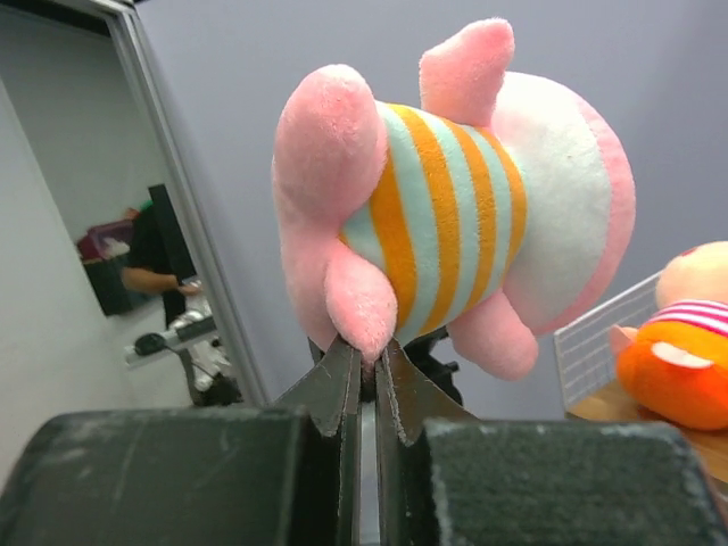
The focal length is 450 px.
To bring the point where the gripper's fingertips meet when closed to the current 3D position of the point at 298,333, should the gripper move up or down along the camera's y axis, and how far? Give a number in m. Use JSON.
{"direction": "down", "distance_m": 0.069}

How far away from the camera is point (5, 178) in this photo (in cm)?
202.5

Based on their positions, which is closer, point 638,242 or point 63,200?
point 638,242

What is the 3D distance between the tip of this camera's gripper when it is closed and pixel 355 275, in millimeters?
32

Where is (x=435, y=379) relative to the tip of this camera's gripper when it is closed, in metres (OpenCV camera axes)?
(0.056, 0.069, 0.243)

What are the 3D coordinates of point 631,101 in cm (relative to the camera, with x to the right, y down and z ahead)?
(32.8, -22.5, 56.0)

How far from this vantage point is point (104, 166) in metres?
2.75

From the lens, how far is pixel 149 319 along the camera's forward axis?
2427 millimetres

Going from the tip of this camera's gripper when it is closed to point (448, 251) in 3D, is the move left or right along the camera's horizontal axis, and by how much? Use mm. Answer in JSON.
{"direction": "right", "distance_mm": 24}

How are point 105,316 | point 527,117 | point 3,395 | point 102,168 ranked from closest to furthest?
point 527,117 → point 3,395 → point 105,316 → point 102,168

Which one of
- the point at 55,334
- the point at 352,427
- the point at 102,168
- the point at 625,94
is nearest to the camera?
the point at 352,427

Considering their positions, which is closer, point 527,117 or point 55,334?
point 527,117

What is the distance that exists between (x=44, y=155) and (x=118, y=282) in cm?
86.0

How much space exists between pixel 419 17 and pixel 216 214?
1.308 feet

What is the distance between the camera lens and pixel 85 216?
2.52m

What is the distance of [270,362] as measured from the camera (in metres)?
0.74

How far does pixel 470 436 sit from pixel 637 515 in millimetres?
12

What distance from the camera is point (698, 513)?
0.096ft

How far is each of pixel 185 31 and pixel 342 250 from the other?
2.132 ft

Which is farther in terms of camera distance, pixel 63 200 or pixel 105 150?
pixel 105 150

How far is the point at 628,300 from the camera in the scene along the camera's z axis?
14.85 inches

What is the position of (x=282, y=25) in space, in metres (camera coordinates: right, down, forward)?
(-0.122, -0.344, 0.600)

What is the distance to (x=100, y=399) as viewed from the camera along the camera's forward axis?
2091 millimetres

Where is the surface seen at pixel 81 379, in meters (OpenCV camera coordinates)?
(-1.341, 0.457, 2.035)

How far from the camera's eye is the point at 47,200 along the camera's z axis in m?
2.15

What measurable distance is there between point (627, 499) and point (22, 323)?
2404mm

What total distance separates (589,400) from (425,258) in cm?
29.2
